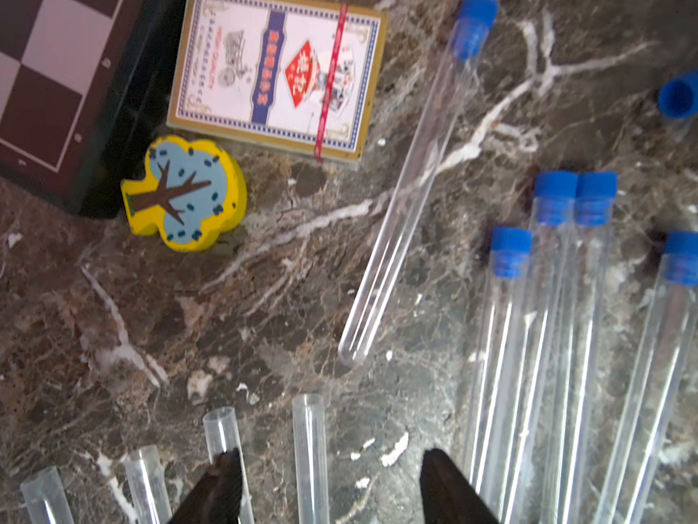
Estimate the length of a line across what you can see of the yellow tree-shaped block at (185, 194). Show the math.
True span ~ 4.7 cm
Edges: (158, 233), (220, 148)
Apparent span = sqrt((220 - 158)**2 + (233 - 148)**2) = 105 px
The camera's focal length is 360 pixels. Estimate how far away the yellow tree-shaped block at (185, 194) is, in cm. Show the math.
Distance = focal length * true span / apparent span = 360 * 4.7 / 105 = 16.1 cm
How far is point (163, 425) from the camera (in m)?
0.185
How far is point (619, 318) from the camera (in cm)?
16.2
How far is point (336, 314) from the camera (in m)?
0.174
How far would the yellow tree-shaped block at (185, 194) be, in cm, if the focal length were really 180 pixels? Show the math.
Distance = focal length * true span / apparent span = 180 * 4.7 / 105 = 8.1 cm
